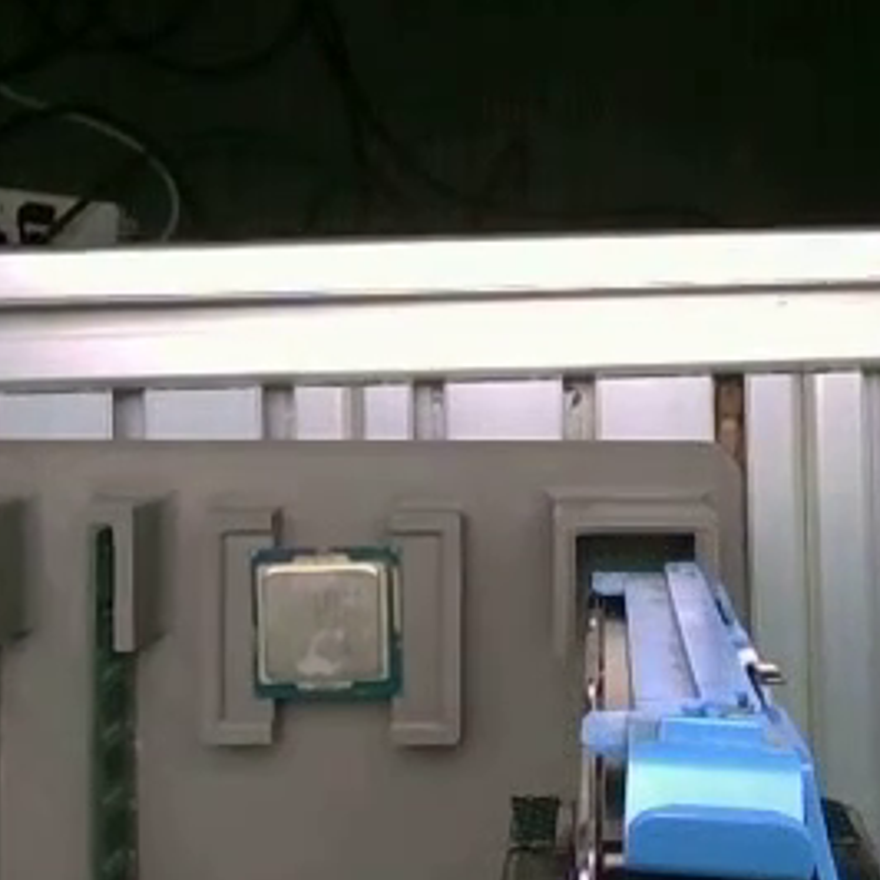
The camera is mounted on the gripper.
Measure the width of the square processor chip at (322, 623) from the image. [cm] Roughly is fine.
4 cm.
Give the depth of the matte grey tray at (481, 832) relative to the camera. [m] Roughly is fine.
0.34 m.
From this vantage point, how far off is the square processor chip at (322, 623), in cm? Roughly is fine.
33 cm.
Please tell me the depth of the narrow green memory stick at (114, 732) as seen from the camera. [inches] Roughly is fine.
13 in.
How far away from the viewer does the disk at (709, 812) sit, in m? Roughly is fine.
0.13 m.
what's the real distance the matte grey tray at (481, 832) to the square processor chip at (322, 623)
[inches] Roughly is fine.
3 in.
